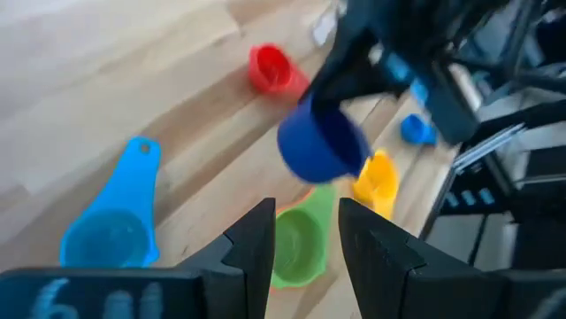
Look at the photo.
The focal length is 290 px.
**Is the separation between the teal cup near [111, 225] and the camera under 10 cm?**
Nope

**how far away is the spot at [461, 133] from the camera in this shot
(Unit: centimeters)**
17.0

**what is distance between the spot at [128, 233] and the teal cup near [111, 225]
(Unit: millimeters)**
16

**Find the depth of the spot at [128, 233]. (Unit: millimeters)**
254

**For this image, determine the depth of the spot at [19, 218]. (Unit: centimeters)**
23.1

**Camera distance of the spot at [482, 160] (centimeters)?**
69.8

